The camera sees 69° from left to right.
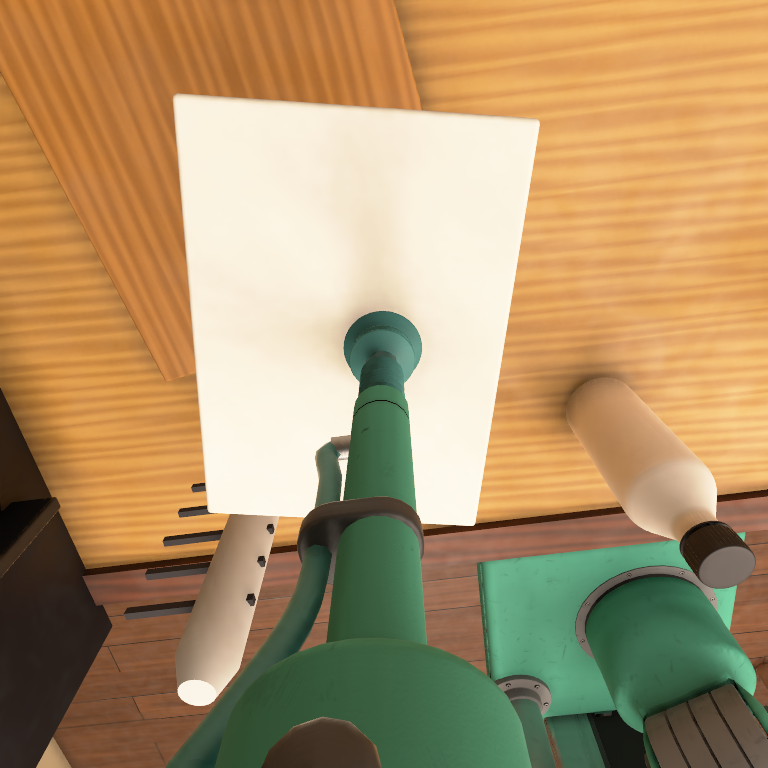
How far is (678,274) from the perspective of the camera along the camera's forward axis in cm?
44.3

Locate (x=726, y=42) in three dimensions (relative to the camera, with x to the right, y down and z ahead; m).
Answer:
(0.233, -0.232, 0.377)

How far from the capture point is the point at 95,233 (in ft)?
1.34

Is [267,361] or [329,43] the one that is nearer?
[267,361]

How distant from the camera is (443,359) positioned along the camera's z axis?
233 mm

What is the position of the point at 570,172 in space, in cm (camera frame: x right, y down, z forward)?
(13.8, -15.7, 41.1)

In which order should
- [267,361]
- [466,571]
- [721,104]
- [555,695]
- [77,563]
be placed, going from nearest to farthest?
[267,361] < [721,104] < [77,563] < [555,695] < [466,571]

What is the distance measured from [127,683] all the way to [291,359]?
223.4 centimetres

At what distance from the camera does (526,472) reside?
51.9 cm

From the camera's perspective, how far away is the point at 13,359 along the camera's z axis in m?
0.47

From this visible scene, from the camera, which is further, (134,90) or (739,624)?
(739,624)

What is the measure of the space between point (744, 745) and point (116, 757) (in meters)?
2.43

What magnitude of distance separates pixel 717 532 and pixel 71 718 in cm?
248.9

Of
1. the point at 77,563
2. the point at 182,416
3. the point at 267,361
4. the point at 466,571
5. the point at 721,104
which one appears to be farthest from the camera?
the point at 466,571

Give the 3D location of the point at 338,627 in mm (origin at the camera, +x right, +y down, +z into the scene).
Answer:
(-8, 41, 94)

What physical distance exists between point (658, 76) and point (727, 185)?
9.8 cm

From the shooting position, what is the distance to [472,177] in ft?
0.67

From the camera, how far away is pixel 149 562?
0.56 meters

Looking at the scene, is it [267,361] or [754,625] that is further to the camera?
[754,625]

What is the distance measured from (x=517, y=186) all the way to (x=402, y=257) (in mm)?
50

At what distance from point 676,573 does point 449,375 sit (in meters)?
0.57

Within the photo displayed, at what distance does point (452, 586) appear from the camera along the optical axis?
1802 mm

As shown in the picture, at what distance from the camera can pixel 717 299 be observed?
17.77 inches
